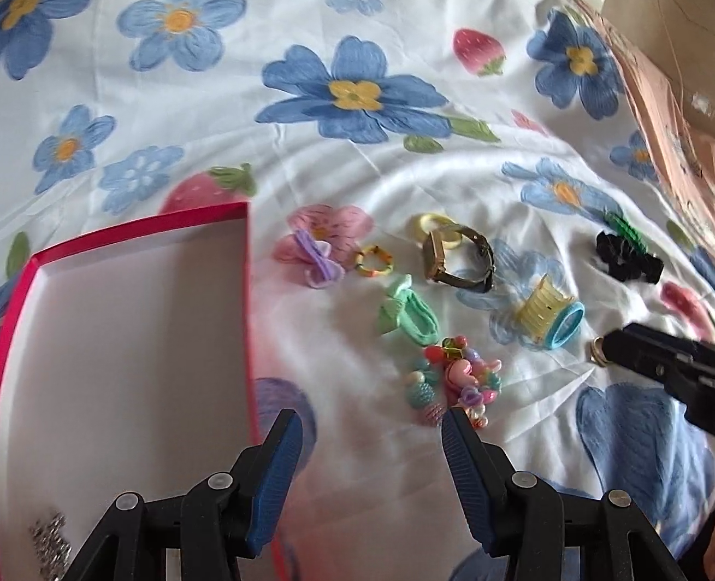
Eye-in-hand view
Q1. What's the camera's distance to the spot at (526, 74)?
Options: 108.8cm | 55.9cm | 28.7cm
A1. 55.9cm

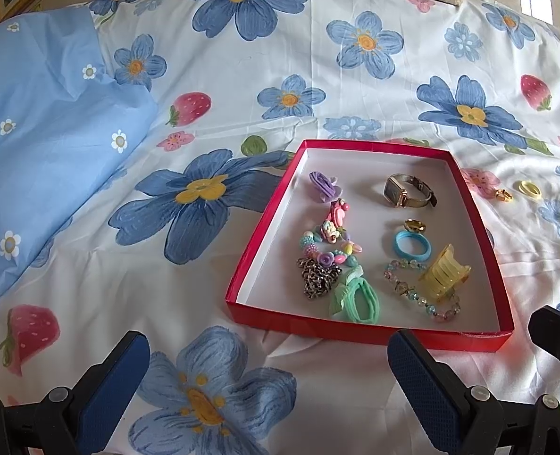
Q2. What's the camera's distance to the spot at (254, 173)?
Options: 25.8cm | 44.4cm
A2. 44.4cm

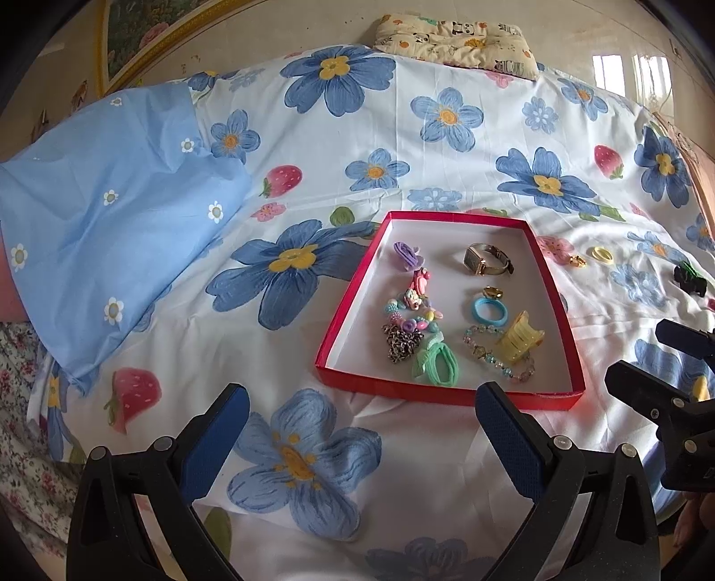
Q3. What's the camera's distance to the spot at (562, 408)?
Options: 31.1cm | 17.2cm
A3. 17.2cm

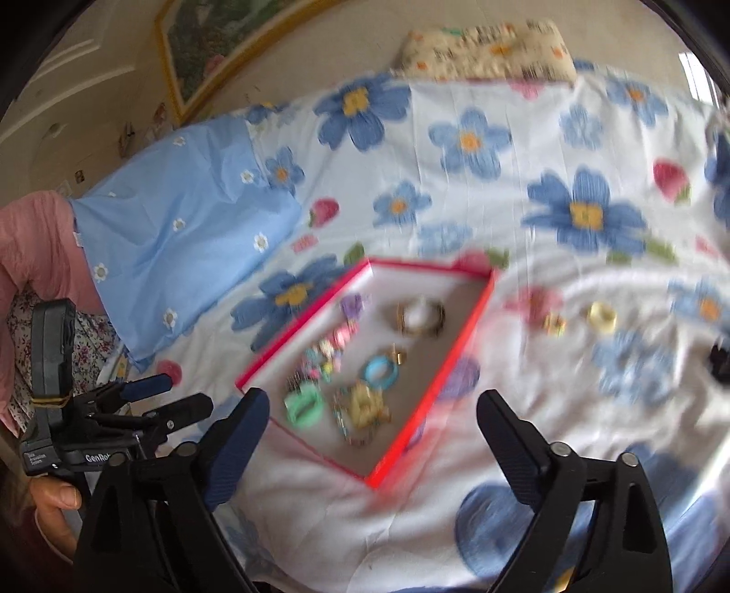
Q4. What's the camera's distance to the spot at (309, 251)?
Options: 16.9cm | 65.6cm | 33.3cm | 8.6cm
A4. 65.6cm

